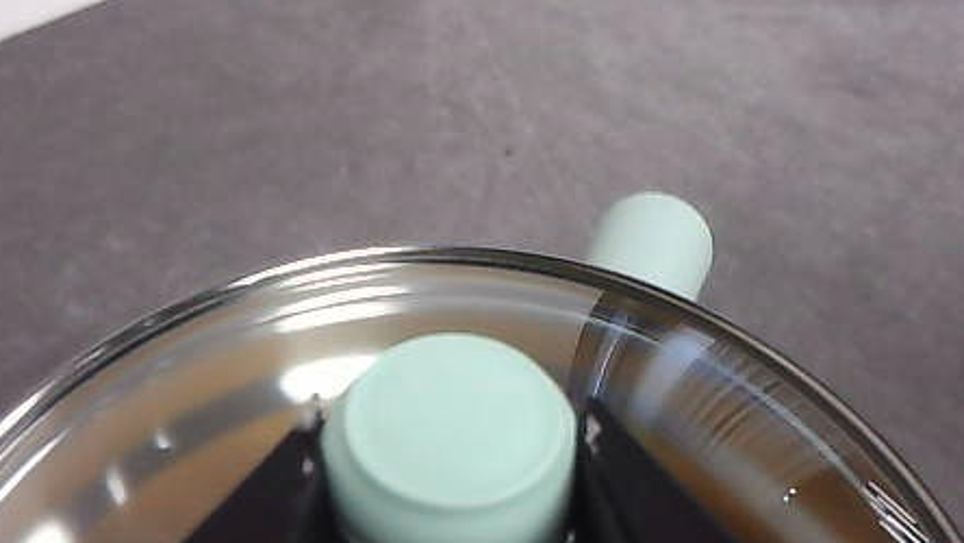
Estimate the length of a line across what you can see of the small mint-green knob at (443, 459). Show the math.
Real size ≈ 2.7 cm
Opposite edges: (324, 459), (572, 459)
Size in the image = 572 − 324 = 248 px
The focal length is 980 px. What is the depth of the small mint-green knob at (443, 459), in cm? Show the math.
Depth = focal length × real size ÷ size in the image = 980 × 2.7 ÷ 248 = 10.7 cm
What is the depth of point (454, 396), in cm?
11.1
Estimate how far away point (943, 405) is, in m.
0.377
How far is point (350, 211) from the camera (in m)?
0.455
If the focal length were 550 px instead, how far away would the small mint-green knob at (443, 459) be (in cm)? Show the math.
Depth = focal length × real size ÷ size in the image = 550 × 2.7 ÷ 248 = 6.0 cm
